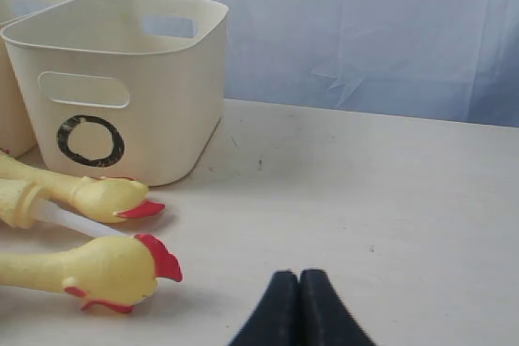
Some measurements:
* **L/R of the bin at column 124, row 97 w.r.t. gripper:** left
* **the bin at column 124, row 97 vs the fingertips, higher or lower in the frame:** higher
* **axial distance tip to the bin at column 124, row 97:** 321 mm
